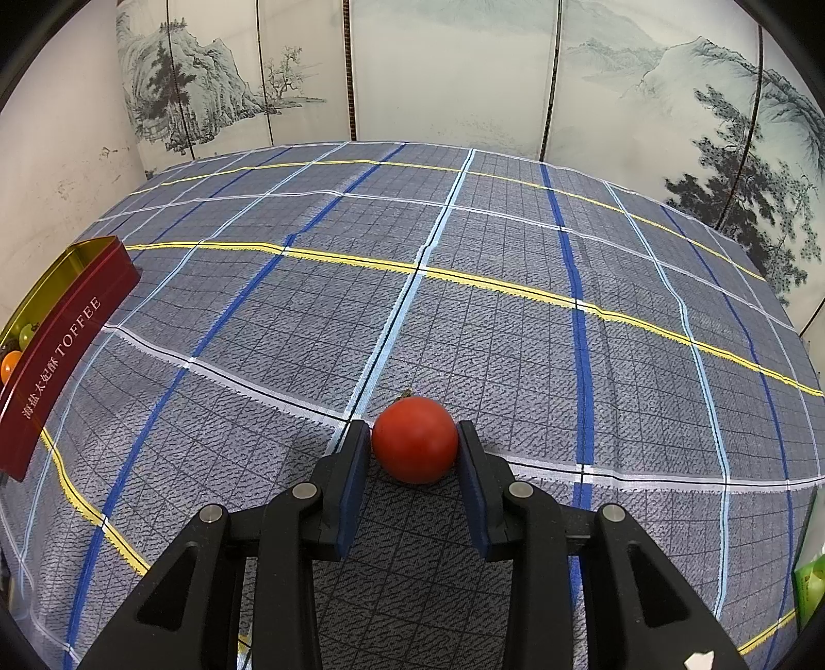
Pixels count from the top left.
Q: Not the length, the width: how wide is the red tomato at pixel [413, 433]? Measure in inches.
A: Roughly 1.2 inches.
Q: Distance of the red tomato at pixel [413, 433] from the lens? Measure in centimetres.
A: Roughly 10.1 centimetres.
